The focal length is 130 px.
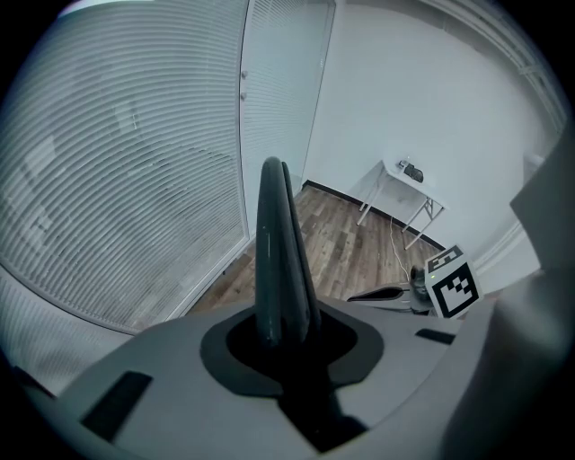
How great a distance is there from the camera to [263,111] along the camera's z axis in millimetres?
660

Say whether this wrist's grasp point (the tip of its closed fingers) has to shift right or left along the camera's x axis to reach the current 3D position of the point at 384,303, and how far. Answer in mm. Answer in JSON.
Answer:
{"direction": "right", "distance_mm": 118}

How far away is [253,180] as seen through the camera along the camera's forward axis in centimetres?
92.1

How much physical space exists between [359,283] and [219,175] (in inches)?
53.38

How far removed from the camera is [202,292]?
881mm

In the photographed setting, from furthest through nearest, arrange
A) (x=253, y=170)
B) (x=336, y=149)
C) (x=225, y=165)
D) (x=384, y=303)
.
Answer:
(x=336, y=149)
(x=253, y=170)
(x=225, y=165)
(x=384, y=303)

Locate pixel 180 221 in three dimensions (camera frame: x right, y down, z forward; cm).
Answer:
(-52.7, -3.6, 56.7)

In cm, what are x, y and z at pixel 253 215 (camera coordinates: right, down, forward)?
(-28.5, -11.7, 114.0)

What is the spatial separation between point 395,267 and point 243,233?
5.424ft

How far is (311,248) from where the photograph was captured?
1292 millimetres

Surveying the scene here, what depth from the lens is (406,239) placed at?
62.31 inches

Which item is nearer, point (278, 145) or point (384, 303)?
point (384, 303)

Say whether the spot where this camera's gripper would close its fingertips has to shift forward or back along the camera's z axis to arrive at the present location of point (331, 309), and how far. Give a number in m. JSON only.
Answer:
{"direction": "back", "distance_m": 0.033}

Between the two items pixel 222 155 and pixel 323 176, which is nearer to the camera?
pixel 222 155

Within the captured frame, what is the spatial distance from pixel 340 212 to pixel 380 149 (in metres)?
0.95

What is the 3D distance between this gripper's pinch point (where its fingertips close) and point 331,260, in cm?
120.6

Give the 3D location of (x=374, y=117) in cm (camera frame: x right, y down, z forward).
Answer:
(97.8, -125.5, 110.4)

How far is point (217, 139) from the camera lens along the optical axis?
0.54 metres

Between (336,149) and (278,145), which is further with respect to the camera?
(336,149)

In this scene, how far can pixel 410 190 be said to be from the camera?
138.7cm

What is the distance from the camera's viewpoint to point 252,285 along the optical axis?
0.99 m

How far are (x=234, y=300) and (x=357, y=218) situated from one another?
1.71 meters

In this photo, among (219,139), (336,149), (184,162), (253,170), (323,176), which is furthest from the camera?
(323,176)

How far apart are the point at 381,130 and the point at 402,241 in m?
1.45

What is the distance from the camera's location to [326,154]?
65.61 inches

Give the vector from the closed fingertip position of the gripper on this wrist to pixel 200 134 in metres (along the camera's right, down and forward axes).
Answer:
(-0.379, -0.461, 0.344)

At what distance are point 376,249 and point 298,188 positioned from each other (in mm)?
1283
